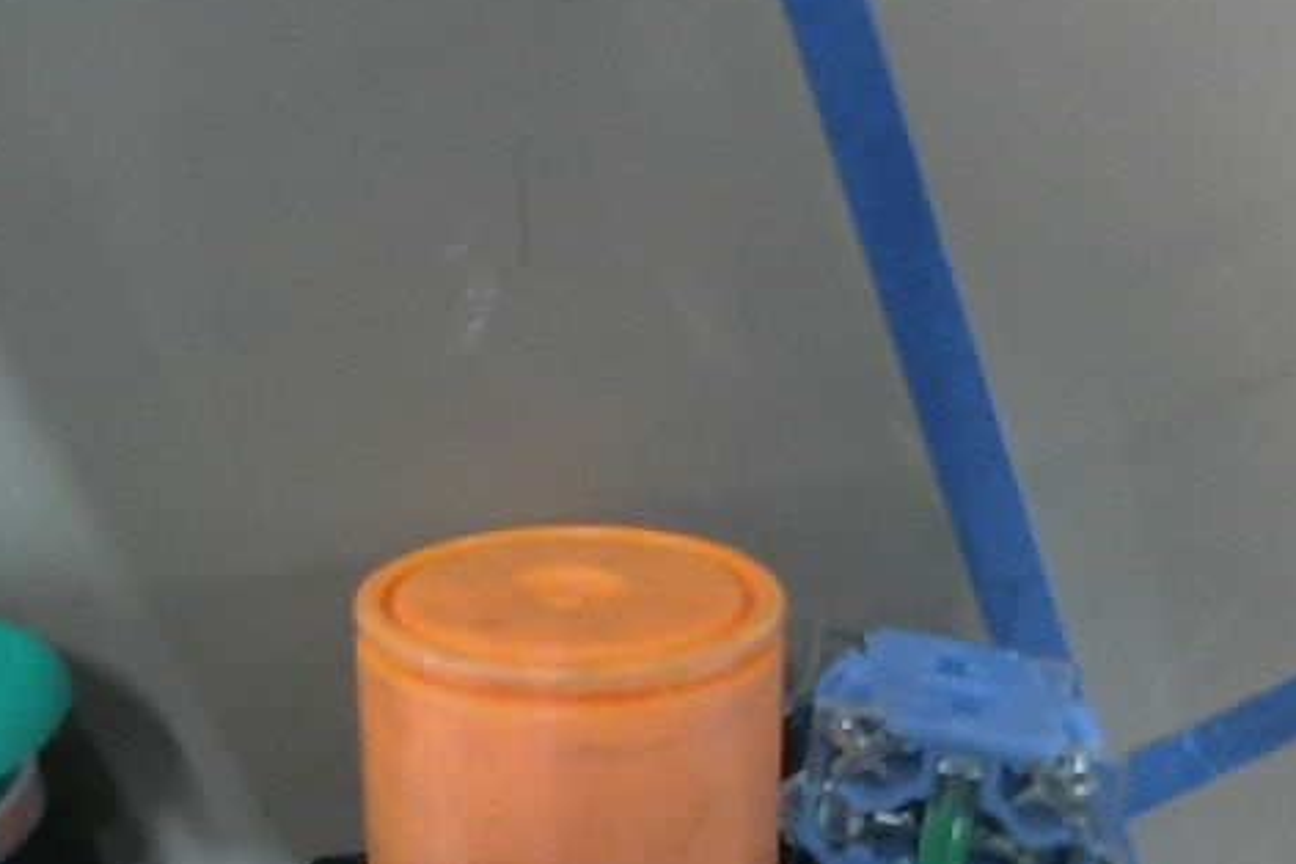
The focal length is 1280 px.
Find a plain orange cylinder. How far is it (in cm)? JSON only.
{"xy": [568, 686], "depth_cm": 12.1}
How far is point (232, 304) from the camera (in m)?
0.148
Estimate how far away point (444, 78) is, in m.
0.145
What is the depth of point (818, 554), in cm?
16.6
